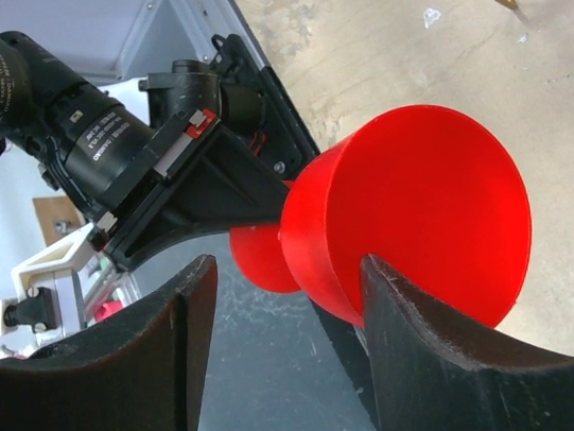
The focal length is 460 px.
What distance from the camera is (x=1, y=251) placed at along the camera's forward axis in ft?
8.291

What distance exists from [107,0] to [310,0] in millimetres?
357

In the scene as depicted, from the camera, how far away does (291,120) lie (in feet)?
1.771

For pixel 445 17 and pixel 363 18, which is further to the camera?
pixel 363 18

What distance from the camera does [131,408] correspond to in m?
0.070

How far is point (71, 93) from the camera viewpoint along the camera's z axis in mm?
262

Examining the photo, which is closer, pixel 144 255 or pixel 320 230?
pixel 320 230

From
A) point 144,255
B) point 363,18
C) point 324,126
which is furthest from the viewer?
point 324,126

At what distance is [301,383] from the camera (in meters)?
0.587

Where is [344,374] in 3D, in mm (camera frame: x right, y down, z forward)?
(67, 184, 533)

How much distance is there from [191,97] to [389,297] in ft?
1.295

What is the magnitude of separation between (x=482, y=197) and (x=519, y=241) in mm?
20

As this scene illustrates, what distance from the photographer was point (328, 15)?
486 mm

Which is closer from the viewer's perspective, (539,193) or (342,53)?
(539,193)

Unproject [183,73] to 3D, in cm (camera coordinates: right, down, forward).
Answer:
(-10.3, -14.1, 45.8)

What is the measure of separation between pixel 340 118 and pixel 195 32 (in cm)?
28.1

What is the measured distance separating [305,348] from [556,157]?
1.172 ft

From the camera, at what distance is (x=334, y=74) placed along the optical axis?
49.2cm

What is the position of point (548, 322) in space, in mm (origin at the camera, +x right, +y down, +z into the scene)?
(217, 88, 377)

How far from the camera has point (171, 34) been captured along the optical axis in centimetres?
68.8

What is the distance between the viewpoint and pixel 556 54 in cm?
34.5

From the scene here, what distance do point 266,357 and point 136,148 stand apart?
0.436m

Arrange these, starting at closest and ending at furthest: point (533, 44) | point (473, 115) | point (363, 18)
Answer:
point (533, 44)
point (473, 115)
point (363, 18)
